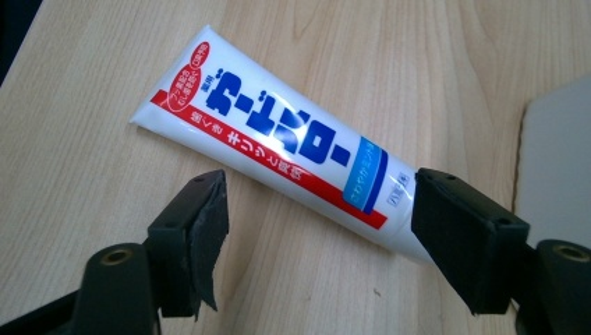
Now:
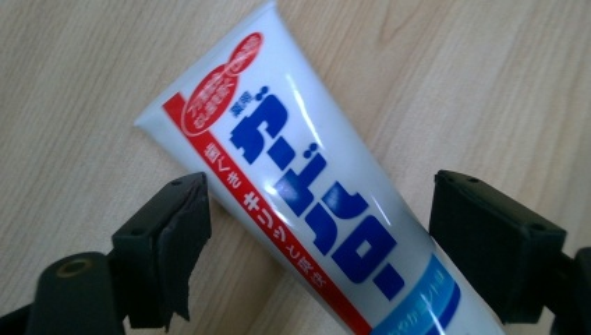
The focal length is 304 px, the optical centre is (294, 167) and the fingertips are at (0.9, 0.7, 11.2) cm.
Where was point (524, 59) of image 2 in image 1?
[391, 35]
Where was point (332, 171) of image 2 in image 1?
[281, 102]
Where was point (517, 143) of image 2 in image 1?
[404, 86]
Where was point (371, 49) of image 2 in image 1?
[290, 44]
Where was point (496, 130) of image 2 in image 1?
[388, 80]
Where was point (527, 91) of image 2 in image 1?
[399, 53]
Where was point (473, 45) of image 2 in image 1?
[355, 31]
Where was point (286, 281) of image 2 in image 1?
[273, 206]
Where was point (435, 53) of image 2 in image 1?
[333, 40]
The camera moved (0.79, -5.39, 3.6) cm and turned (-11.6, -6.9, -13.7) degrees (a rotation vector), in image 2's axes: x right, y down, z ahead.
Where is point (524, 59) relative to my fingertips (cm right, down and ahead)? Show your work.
Match in image 1: (391, 35)
Lens distortion: small
Corrected for the turn = (391, 35) rotated by (11.6, 6.9, 13.7) degrees = (489, -19)
Shift in y = -19 - 59 = -78 px
Pixels from centre = -19 - 167 = -186 px
Depth = (focal length · move down - pixels from centre · move ahead) / shift = (304 · (-5.39) - (-186) · 3.6) / (-78) = (-1638.56 - (-669.6)) / (-78) = -968.96 / (-78) = 12.4 cm
Right of the camera = (x - centre x) · depth / focal length = (524 - 294) · 12.4 / 304 = 9.4 cm
Down from the camera = (y - centre y) · depth / focal length = (59 - 167) · 12.4 / 304 = -4.4 cm
From the fingertips = (right, down, depth) - fingertips = (9.4, -4.4, 12.4) - (0.9, 0.7, 11.2) = (8.5, -5.1, 1.2) cm
If I closed now, would that point be between the fingertips? no
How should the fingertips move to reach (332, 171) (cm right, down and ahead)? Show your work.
Match in image 1: (281, 102)
Lens distortion: small
Corrected for the turn = (281, 102) rotated by (11.6, 6.9, 13.7) degrees = (342, 37)
Shift in y = 37 - 171 = -134 px
Pixels from centre = 37 - 167 = -130 px
Depth = (focal length · move down - pixels from centre · move ahead) / shift = (304 · (-5.39) - (-130) · 3.6) / (-134) = (-1638.56 - (-468)) / (-134) = -1170.56 / (-134) = 8.7 cm
Right of the camera = (x - centre x) · depth / focal length = (332 - 294) · 8.7 / 304 = 1.1 cm
Down from the camera = (y - centre y) · depth / focal length = (171 - 167) · 8.7 / 304 = 0.1 cm
From the fingertips = (right, down, depth) - fingertips = (1.1, 0.1, 8.7) - (0.9, 0.7, 11.2) = (0.2, -0.6, -2.5) cm
If I closed now, would that point be between the fingertips? maybe
